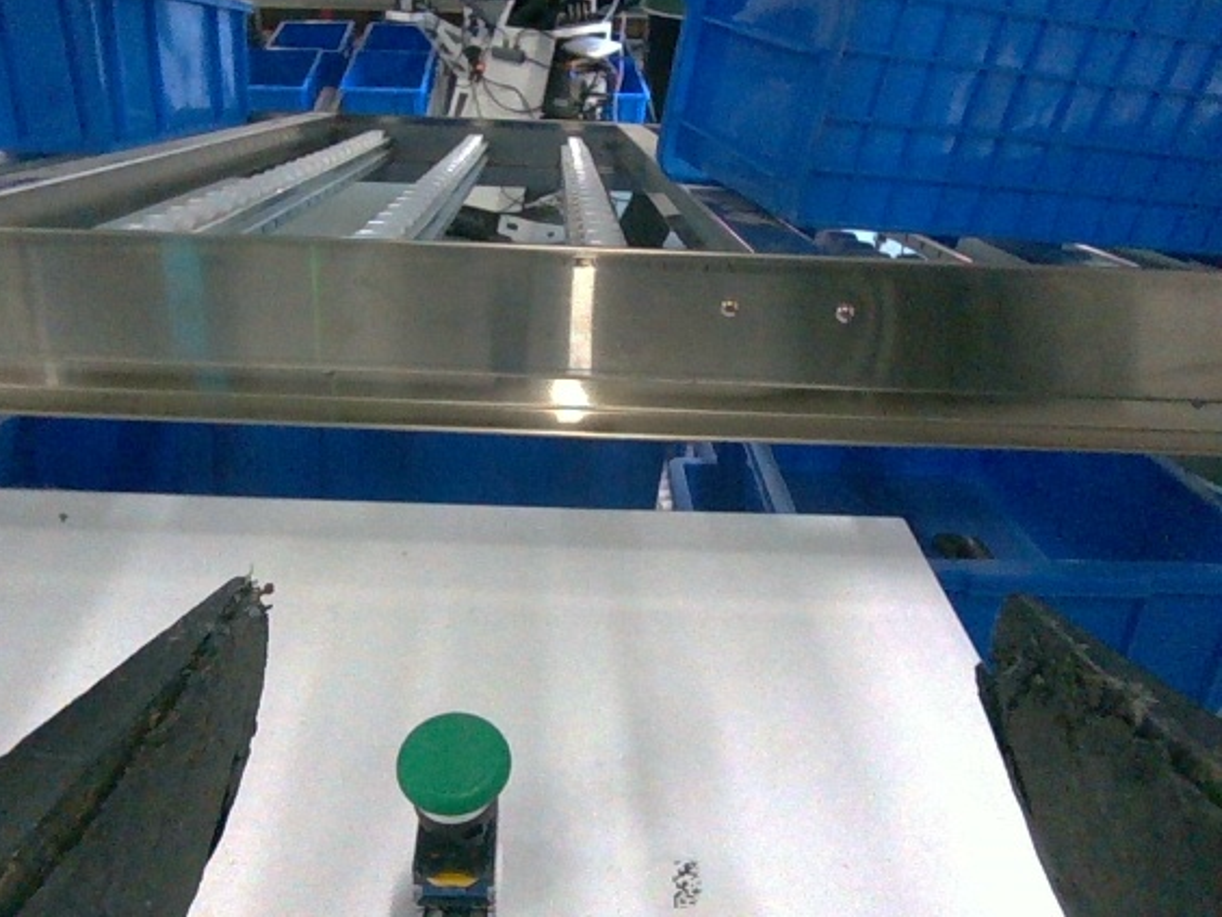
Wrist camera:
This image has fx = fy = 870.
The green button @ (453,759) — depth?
About 28.7 centimeters
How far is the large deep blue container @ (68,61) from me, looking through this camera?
About 84.9 centimeters
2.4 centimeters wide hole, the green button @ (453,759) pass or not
No
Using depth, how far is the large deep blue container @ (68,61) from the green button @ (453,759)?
About 84.9 centimeters
